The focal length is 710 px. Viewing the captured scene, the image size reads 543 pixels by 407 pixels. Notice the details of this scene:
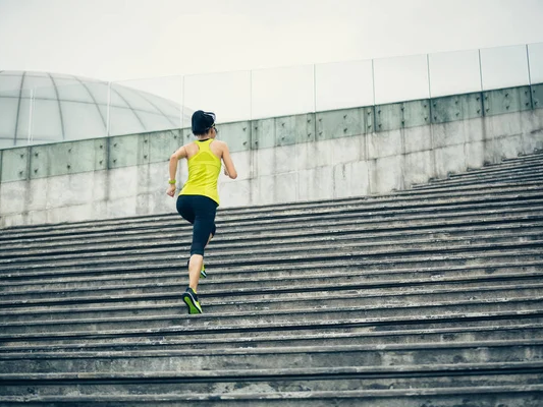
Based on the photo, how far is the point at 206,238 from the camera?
571 centimetres

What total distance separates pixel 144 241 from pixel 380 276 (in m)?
3.74

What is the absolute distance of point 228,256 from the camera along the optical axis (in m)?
7.72

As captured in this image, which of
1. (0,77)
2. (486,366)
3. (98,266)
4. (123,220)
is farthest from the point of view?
(0,77)

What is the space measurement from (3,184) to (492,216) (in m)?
9.75

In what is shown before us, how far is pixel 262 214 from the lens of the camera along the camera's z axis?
9.61 meters

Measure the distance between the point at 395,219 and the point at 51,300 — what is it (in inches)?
153

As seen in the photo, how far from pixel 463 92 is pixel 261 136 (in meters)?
3.85

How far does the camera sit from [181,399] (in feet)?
15.2

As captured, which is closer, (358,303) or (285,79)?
(358,303)

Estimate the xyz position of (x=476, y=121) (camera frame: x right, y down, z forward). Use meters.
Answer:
(3.75, -1.50, 12.90)

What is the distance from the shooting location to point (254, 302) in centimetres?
606

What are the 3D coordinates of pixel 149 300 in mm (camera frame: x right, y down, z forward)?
(-1146, 912, 6636)

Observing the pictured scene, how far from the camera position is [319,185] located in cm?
1301

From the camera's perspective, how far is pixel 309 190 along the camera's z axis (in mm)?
13002

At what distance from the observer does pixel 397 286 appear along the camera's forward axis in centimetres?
610

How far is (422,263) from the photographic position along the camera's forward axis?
6.59 meters

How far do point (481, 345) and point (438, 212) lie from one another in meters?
3.78

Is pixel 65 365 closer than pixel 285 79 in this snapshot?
Yes

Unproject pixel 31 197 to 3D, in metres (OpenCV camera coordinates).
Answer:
(-4.65, -0.11, 13.73)

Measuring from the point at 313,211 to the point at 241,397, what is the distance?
494 cm

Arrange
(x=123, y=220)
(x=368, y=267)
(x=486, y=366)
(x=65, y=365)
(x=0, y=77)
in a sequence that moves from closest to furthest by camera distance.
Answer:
(x=486, y=366)
(x=65, y=365)
(x=368, y=267)
(x=123, y=220)
(x=0, y=77)
